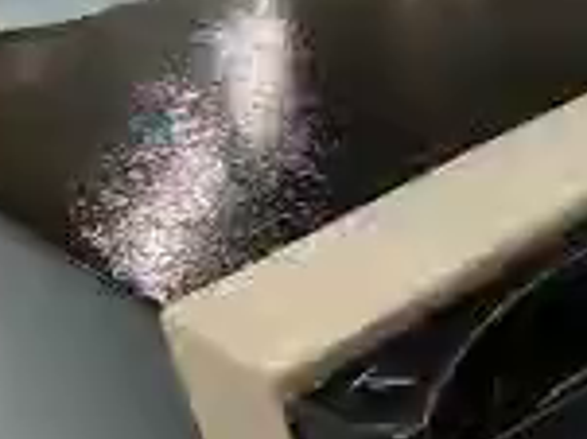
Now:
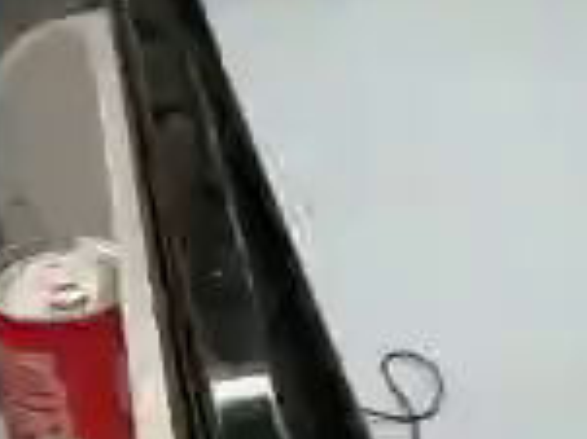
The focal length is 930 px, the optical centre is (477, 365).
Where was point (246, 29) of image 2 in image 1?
out of view
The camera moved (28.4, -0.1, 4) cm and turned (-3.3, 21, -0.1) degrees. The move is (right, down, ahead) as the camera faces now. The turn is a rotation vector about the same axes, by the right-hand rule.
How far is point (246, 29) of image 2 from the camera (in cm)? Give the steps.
In image 1: out of view, so can't triangulate
Estimated depth ≈ 263.7 cm
